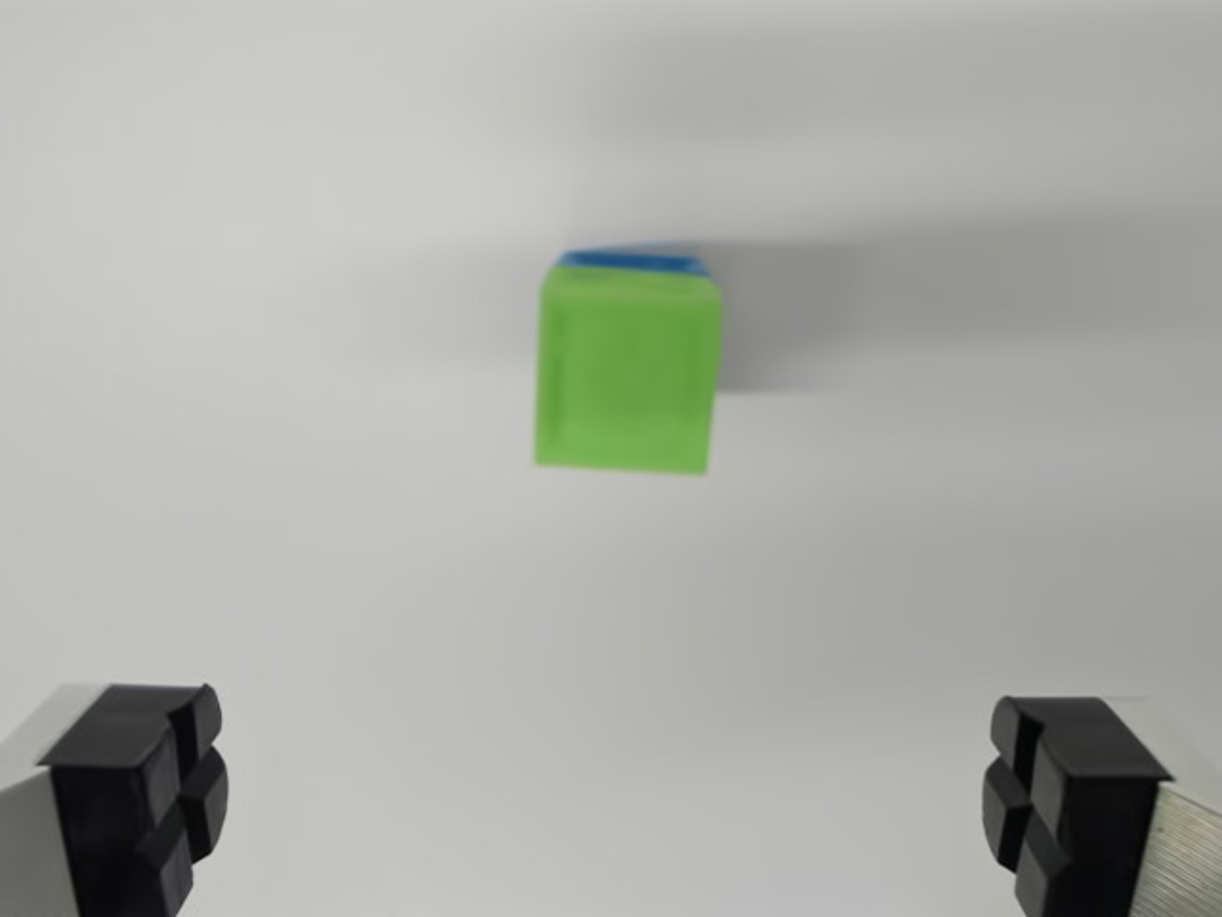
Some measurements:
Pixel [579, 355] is eleven centimetres above the tabletop.
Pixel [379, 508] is zero centimetres above the tabletop.
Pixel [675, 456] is eleven centimetres above the tabletop.
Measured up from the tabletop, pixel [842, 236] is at zero centimetres.
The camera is thirty-nine centimetres above the tabletop.
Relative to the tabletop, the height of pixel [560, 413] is eleven centimetres.
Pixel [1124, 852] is thirty-one centimetres above the tabletop.
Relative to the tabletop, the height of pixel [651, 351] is eleven centimetres.
